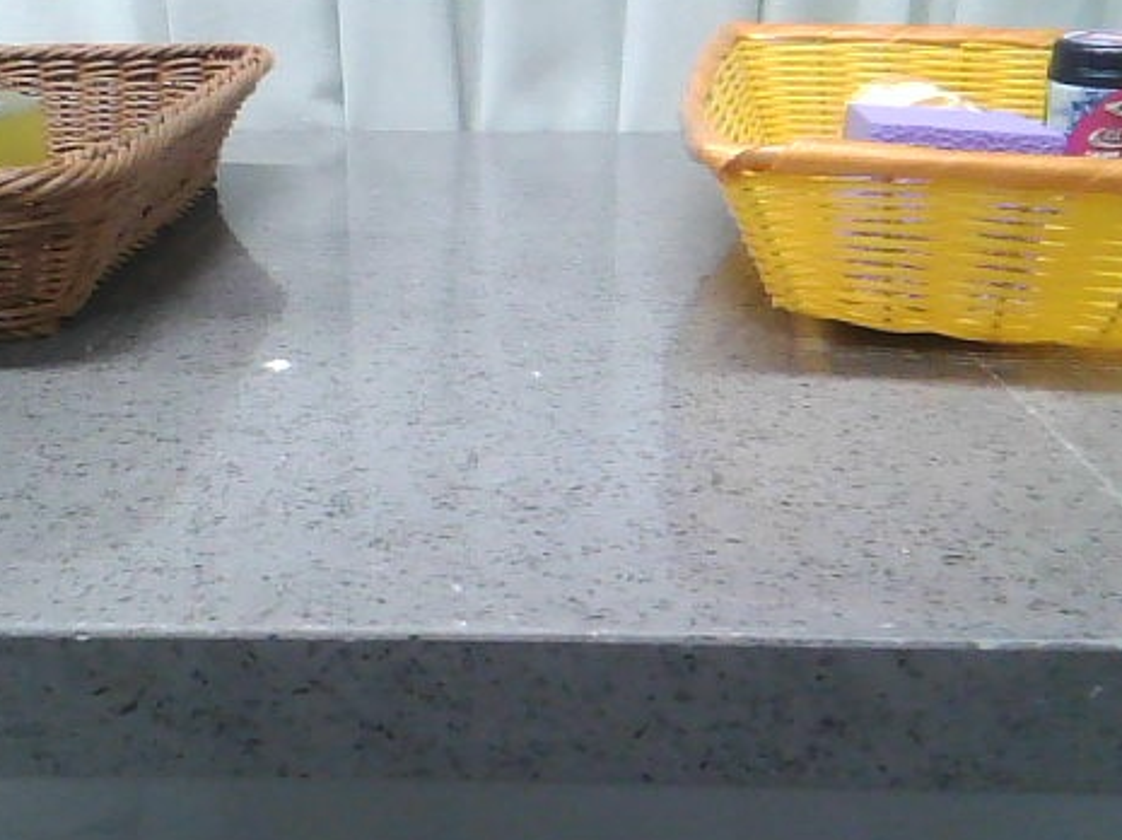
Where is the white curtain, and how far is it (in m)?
(372, 10), 0.798 m
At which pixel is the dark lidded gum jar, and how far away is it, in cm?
(1101, 83), 52.2 cm
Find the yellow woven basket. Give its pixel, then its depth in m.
(951, 242), 0.359 m
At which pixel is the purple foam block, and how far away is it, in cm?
(884, 126), 38.7 cm
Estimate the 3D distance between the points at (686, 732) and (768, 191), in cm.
17.7
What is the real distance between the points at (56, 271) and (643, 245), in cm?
53.3
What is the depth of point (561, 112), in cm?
84.0
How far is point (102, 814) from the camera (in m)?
0.295
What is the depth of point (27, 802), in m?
0.293
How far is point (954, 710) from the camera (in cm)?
25.4
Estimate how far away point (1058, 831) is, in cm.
29.3
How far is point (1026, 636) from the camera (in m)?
0.249
